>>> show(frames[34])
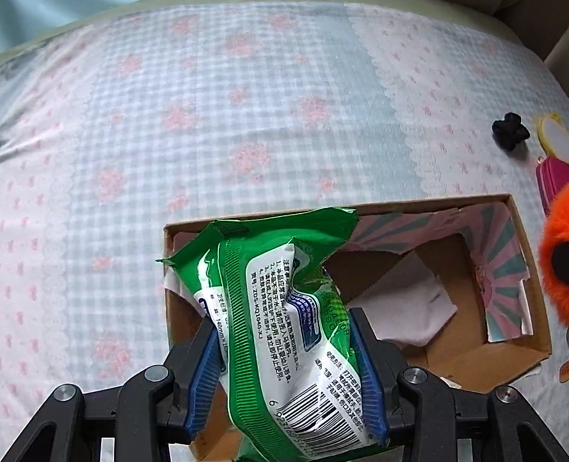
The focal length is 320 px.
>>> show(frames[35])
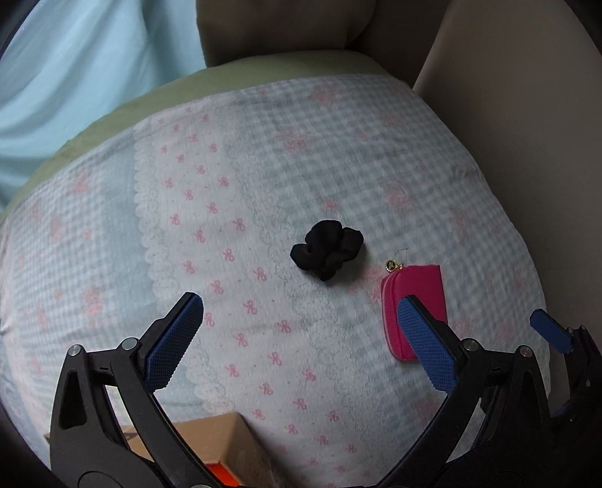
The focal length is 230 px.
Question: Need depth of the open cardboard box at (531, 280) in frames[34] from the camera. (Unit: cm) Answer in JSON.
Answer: {"answer_cm": 23.5}

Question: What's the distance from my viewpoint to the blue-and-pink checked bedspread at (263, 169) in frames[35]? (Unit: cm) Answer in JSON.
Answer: {"answer_cm": 28.3}

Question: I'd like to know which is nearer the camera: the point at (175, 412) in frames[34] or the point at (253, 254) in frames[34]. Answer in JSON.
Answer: {"answer": "point at (175, 412) in frames[34]"}

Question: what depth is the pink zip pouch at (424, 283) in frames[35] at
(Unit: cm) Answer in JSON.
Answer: {"answer_cm": 21.0}

